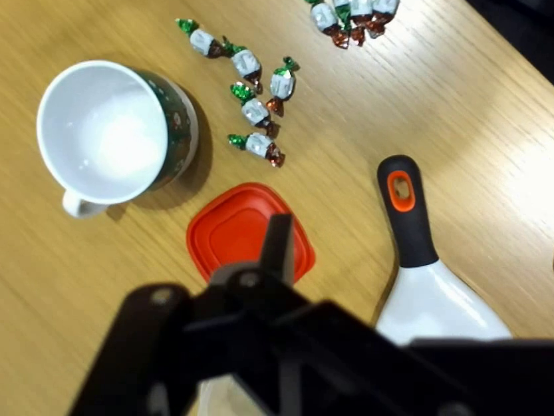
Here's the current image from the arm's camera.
longest dimension the dark handle located at (398, 174)
[mm] Number only.
106
Can the hand, opened 70mm, get around the dark handle located at (398, 174)?
yes
